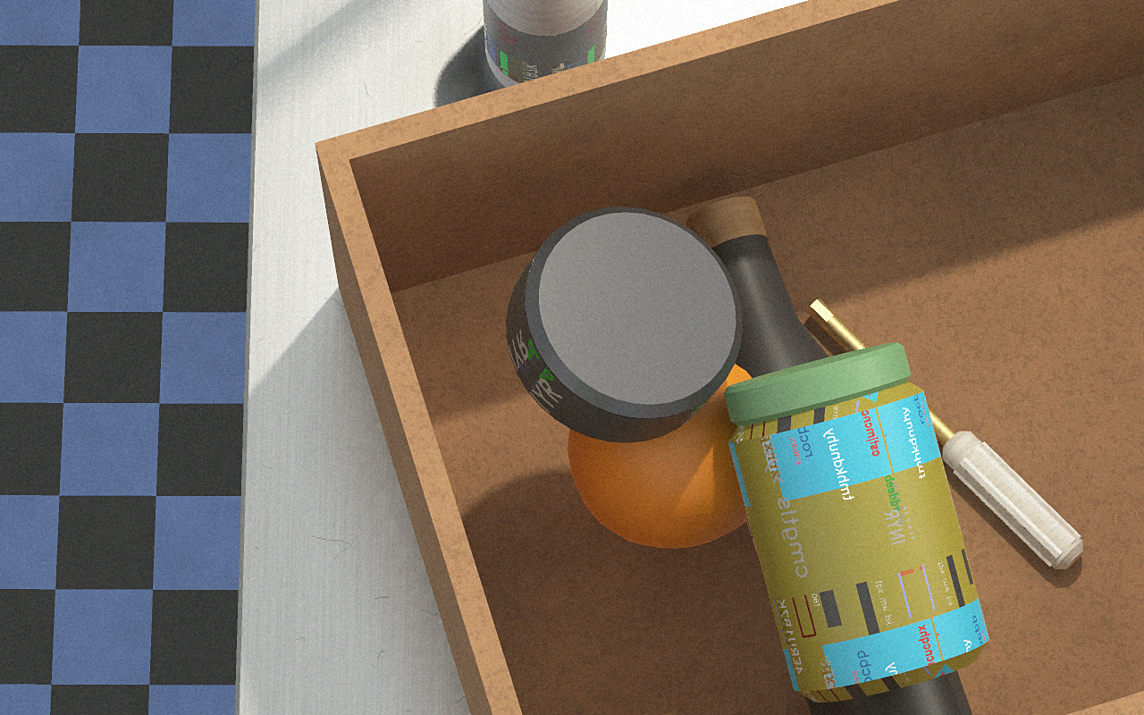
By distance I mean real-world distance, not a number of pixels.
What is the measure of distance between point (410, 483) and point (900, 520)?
195mm

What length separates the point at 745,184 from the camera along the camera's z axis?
5.589 feet

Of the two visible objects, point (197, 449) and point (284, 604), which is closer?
point (284, 604)

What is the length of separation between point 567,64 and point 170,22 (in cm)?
88.0

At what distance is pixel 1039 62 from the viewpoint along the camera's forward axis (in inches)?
65.82

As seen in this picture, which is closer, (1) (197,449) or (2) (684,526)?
(2) (684,526)

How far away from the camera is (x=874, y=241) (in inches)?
67.03

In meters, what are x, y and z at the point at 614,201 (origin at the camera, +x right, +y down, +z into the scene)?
(0.017, -0.064, 1.673)

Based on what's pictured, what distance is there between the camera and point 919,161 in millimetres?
1713

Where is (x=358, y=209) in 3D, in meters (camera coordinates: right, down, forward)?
(-0.079, -0.055, 1.529)

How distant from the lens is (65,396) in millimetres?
2457

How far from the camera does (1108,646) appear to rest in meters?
1.651

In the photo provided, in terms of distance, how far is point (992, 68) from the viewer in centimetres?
166.1

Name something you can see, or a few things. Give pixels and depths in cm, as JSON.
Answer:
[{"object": "jar", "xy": [854, 525], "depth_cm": 150.5}, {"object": "can", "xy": [624, 324], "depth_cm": 152.5}]

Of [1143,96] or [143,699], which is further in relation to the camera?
[143,699]

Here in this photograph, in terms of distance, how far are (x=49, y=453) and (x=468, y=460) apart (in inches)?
32.22

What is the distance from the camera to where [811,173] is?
1.712 m

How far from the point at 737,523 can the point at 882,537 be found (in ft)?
0.300
